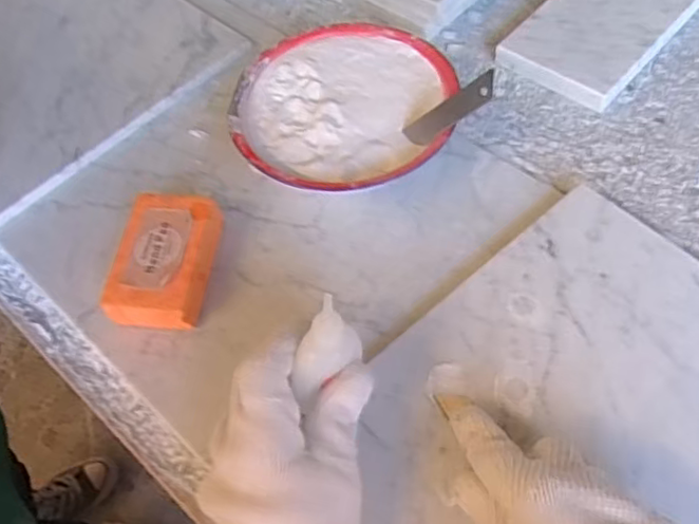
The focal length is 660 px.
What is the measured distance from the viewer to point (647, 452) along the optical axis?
36.6cm

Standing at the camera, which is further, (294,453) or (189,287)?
(189,287)

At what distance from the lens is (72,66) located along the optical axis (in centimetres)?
60.7

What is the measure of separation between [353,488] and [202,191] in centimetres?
27.7

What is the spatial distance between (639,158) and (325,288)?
27.1 centimetres

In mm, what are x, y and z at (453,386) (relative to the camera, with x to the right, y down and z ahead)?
(63, 75, 396)

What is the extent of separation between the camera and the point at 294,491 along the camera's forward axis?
1.024 ft

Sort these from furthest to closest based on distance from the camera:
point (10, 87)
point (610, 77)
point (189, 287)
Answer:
point (10, 87)
point (610, 77)
point (189, 287)

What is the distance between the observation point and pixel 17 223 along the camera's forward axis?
1.679 feet

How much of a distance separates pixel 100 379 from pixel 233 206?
158 mm

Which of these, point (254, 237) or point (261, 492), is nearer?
point (261, 492)

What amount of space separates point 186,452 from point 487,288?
218 mm

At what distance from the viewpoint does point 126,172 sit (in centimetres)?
53.8

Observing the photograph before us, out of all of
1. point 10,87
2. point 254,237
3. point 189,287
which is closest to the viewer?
point 189,287

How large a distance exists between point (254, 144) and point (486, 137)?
7.50 inches

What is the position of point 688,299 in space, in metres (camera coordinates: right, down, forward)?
(0.216, 0.024, 0.418)

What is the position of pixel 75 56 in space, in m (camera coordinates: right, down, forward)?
(-0.257, -0.193, 0.616)

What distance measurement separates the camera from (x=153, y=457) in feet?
1.350

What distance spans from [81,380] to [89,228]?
0.126 m

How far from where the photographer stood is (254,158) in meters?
0.462

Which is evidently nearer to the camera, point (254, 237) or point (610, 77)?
point (254, 237)

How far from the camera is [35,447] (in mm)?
1286

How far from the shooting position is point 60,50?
622mm
